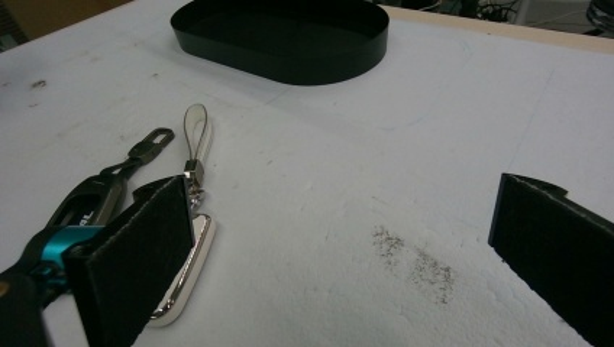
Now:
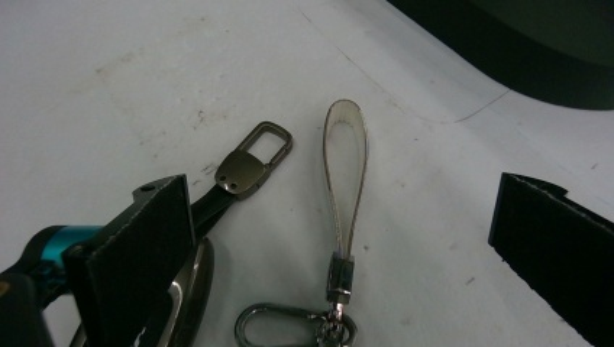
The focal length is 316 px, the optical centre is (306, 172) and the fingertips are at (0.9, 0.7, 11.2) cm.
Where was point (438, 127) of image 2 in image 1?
[254, 109]
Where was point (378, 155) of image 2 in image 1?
[221, 128]
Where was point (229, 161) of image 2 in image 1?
[137, 146]
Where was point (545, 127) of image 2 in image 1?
[312, 95]
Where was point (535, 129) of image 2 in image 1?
[306, 97]
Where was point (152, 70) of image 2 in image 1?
[92, 126]
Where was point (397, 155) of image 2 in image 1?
[232, 125]
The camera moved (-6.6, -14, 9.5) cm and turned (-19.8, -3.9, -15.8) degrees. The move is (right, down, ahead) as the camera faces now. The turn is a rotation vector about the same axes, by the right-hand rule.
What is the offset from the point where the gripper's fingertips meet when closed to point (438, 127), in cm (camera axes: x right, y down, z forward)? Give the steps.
Same point in image 1: (254, 109)
Lens distortion: small
Corrected for the turn = (254, 109) rotated by (19.8, 3.9, 15.8) degrees = (308, -27)
Parallax in y = -27 - 127 = -154 px
Pixels from centre = -27 - 172 = -199 px
Depth = (focal length * move down - pixels from centre * move ahead) / parallax = (316 * (-14) - (-199) * 9.5) / (-154) = (-4424 - (-1890.5)) / (-154) = -2533.5 / (-154) = 16.5 cm
Right of the camera = (x - centre x) * depth / focal length = (438 - 306) * 16.5 / 316 = 6.9 cm
Down from the camera = (y - centre y) * depth / focal length = (127 - 172) * 16.5 / 316 = -2.3 cm
From the fingertips = (right, down, depth) - fingertips = (6.9, -2.3, 16.5) - (0.9, 0.7, 11.2) = (6.0, -3.0, 5.3) cm
Between the fingers? no
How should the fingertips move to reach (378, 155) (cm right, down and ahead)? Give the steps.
Same point in image 1: (221, 128)
Lens distortion: small
Corrected for the turn = (221, 128) rotated by (19.8, 3.9, 15.8) degrees = (267, -13)
Parallax in y = -13 - 155 = -168 px
Pixels from centre = -13 - 172 = -185 px
Depth = (focal length * move down - pixels from centre * move ahead) / parallax = (316 * (-14) - (-185) * 9.5) / (-168) = (-4424 - (-1757.5)) / (-168) = -2666.5 / (-168) = 15.9 cm
Right of the camera = (x - centre x) * depth / focal length = (378 - 306) * 15.9 / 316 = 3.6 cm
Down from the camera = (y - centre y) * depth / focal length = (155 - 172) * 15.9 / 316 = -0.9 cm
From the fingertips = (right, down, depth) - fingertips = (3.6, -0.9, 15.9) - (0.9, 0.7, 11.2) = (2.7, -1.6, 4.7) cm
Between the fingers? no
